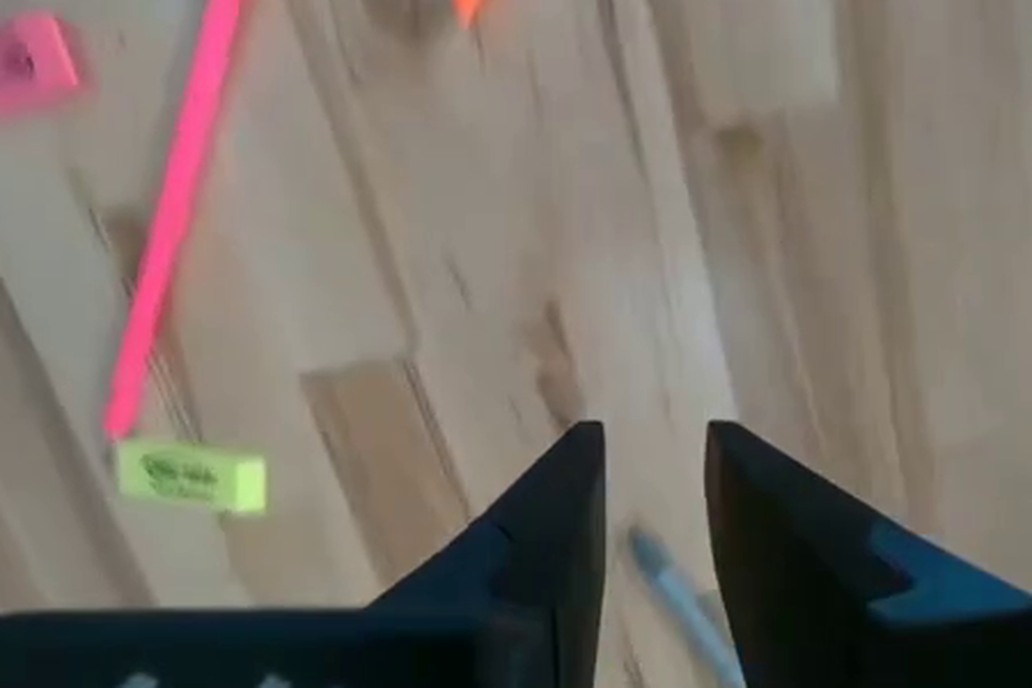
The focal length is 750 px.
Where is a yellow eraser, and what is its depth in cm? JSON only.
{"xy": [177, 473], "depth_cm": 24.8}
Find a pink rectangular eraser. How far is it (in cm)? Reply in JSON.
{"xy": [5, 69], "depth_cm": 21.3}
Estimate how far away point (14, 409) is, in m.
0.25
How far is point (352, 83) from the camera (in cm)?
20.6
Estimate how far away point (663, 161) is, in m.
0.20
